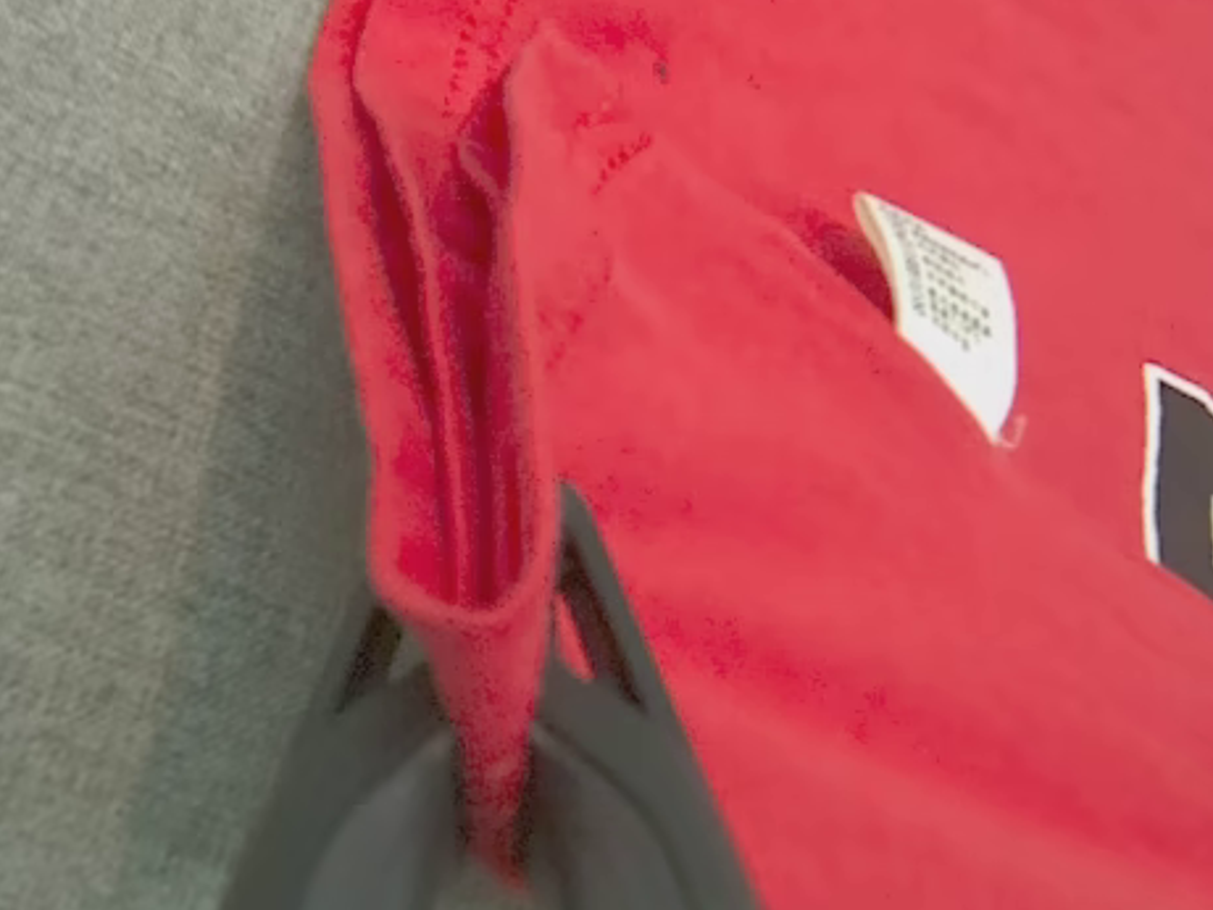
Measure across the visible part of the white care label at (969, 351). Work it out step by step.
Physical span ≈ 3.1 cm
Endpoints: (922, 219), (998, 432)
Span in the image = √((998 − 922)² + (432 − 219)²) = 226 px
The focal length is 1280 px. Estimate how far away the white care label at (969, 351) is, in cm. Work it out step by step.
Depth = focal length × physical span / span in the image = 1280 × 3.1 / 226 = 17.6 cm
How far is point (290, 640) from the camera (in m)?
0.13
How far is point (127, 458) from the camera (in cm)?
12.9
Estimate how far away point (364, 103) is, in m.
0.15
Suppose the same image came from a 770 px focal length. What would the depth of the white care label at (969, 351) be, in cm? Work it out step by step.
Depth = focal length × physical span / span in the image = 770 × 3.1 / 226 = 10.6 cm
